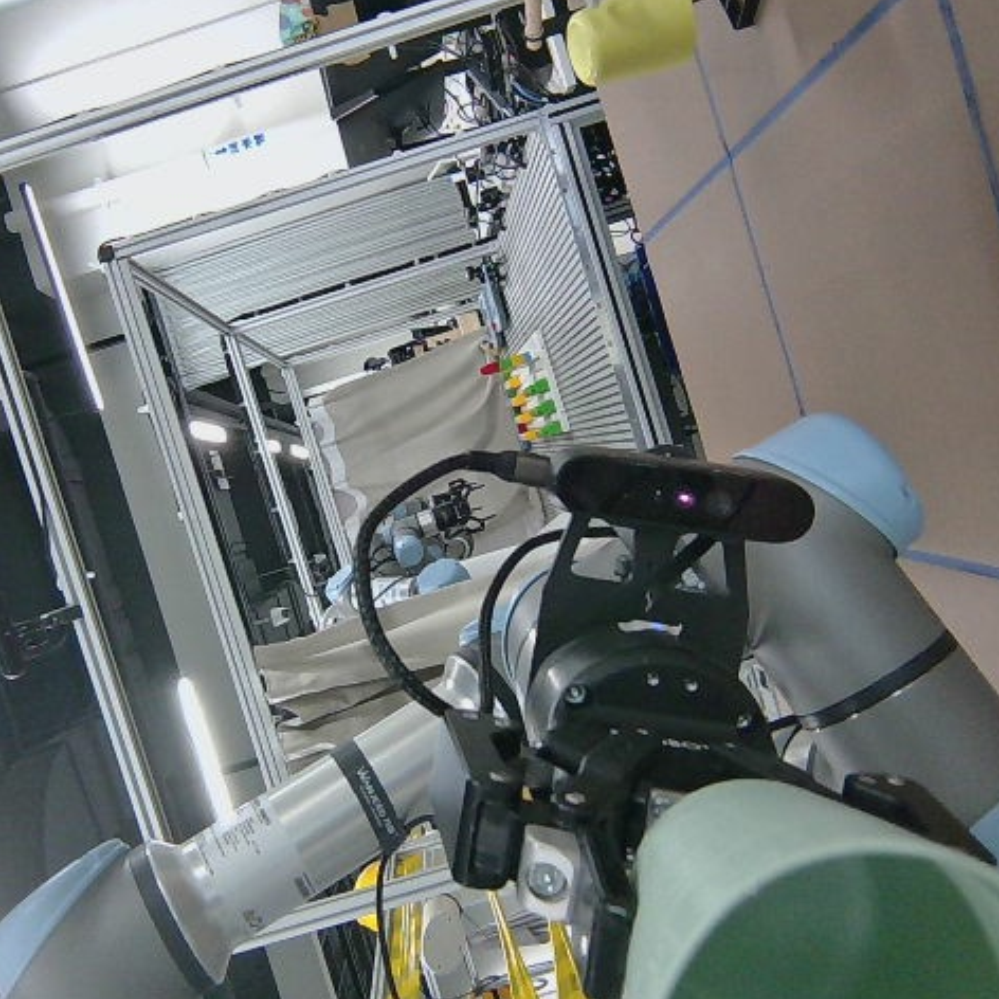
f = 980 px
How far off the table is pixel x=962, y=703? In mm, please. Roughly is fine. 183
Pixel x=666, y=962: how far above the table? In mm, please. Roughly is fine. 343
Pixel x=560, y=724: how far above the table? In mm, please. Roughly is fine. 346
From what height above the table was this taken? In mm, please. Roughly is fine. 352
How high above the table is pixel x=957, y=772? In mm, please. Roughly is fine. 196
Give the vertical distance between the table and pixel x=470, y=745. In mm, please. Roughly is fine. 377
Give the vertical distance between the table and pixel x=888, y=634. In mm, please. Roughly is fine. 200
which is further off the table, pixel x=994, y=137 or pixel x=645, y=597 pixel x=645, y=597
